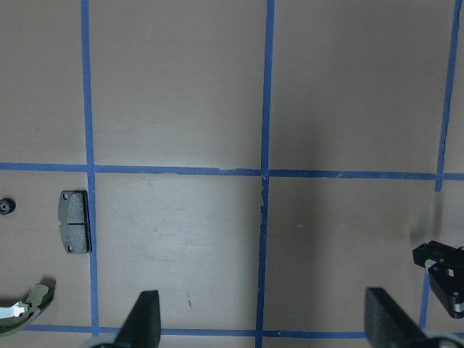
(1) lateral offset of the small black bearing gear from the gripper fingers?
Solution: 327 millimetres to the left
